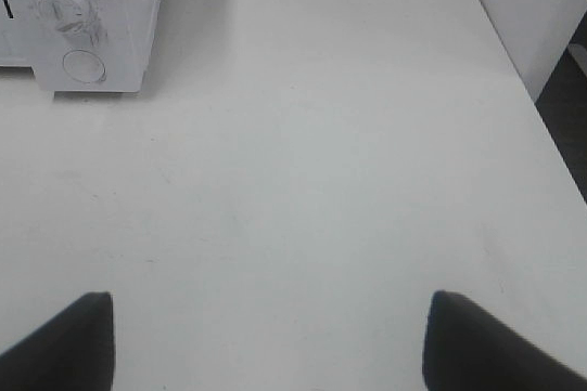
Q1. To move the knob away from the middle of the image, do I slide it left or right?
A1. left

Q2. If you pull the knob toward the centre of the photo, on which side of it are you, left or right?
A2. right

